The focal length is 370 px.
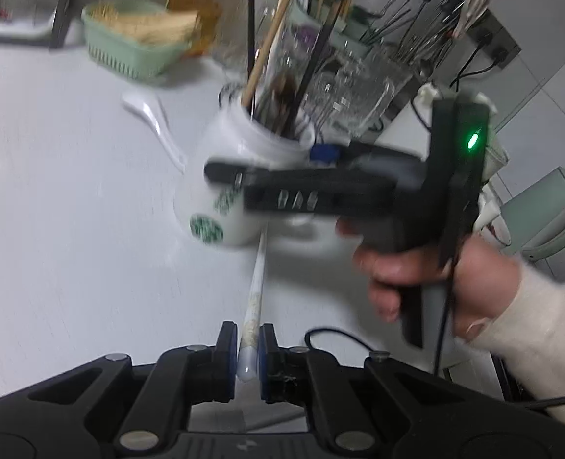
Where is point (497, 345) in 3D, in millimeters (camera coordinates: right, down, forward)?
(164, 84, 232)

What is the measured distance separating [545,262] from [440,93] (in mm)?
640

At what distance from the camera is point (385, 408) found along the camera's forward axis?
7.7 centimetres

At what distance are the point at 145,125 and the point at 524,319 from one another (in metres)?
0.406

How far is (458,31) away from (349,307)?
54.2 centimetres

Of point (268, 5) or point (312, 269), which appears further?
point (268, 5)

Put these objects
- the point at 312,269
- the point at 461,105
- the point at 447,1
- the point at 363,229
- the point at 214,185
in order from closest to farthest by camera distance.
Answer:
the point at 461,105 < the point at 363,229 < the point at 214,185 < the point at 312,269 < the point at 447,1

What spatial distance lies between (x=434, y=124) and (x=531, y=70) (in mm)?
978

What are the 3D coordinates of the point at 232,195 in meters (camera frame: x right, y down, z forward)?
(-0.039, -0.026, 0.281)

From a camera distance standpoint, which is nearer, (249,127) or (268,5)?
(249,127)

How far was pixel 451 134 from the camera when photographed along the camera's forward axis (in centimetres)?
18.3

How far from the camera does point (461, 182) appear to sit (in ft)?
0.602

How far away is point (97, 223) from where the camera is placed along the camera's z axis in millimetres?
280

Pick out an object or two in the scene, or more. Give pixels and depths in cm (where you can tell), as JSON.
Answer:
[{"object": "white chopstick", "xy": [257, 282]}, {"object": "white soup spoon", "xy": [151, 120], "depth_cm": 37.2}, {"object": "white jar", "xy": [215, 213], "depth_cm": 29.8}]

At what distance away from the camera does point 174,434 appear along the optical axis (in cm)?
6.0

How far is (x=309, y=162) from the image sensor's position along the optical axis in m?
0.310

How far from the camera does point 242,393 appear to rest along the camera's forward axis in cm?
26.1

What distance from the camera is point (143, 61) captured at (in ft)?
1.263
